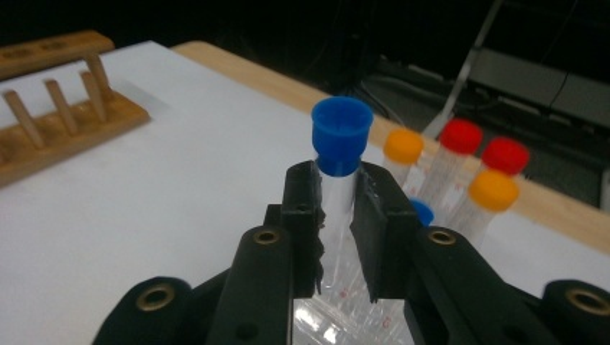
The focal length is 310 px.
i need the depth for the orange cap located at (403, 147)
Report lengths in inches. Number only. 6.8
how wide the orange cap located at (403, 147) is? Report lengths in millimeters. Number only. 19
